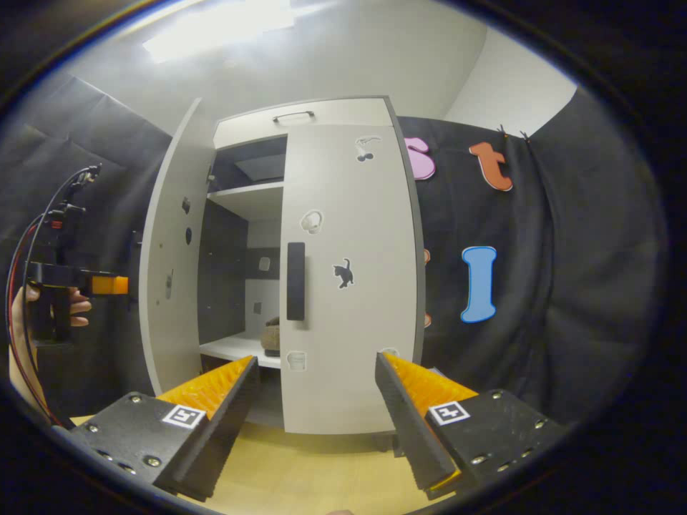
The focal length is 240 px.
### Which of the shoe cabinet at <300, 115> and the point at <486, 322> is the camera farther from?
The point at <486, 322> is more distant.

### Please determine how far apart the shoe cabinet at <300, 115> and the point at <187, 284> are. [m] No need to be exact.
Just about 0.55 m.

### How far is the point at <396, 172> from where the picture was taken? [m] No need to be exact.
The point at <396, 172> sits about 0.44 m away.

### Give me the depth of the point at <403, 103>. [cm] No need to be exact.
I'd say 158 cm.

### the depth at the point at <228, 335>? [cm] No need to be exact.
59 cm or so.

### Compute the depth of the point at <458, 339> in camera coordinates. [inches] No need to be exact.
Approximately 29 in.

